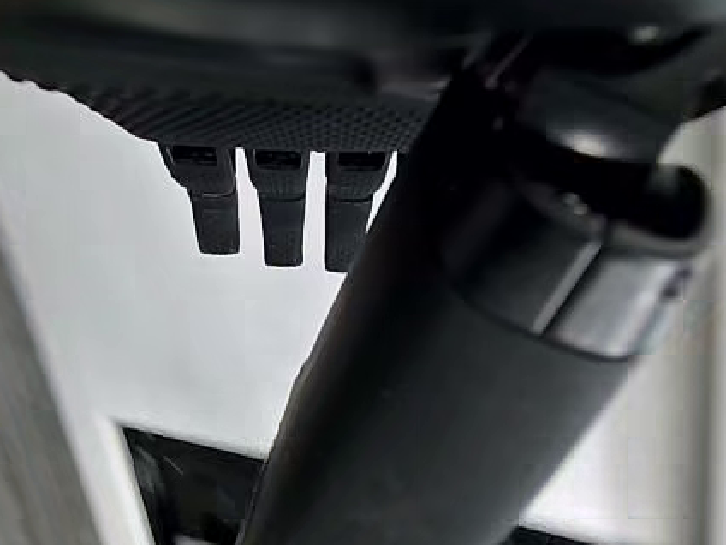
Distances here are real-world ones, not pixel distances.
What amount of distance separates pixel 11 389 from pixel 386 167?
68.4cm

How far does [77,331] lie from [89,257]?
0.381 feet

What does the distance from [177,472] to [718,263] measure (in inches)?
22.20

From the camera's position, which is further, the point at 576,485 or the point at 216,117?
the point at 576,485

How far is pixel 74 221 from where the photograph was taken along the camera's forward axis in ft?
1.817

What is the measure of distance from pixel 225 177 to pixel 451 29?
103mm

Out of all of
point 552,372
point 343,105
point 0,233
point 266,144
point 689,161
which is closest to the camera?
point 552,372

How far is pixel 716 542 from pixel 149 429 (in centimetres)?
54.4

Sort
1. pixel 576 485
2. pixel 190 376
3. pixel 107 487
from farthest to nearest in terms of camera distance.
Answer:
pixel 107 487, pixel 190 376, pixel 576 485

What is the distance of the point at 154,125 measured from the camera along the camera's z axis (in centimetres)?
8.1

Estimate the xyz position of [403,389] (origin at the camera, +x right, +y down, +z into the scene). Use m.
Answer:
(0.004, 0.010, 0.045)

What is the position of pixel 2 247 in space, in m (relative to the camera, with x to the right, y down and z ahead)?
(-0.446, -0.031, 0.603)

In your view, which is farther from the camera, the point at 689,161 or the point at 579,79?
the point at 689,161

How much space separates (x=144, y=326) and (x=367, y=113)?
20.97 inches

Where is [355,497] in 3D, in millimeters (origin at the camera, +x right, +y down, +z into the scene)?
(-1, 22, 50)

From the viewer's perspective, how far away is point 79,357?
626mm

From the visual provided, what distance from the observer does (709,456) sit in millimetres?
294

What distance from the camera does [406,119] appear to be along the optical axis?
76 mm

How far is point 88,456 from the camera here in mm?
686

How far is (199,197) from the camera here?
15.1cm

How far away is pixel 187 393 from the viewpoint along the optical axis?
1.756ft

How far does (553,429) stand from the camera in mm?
47

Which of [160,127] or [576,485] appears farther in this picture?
[576,485]
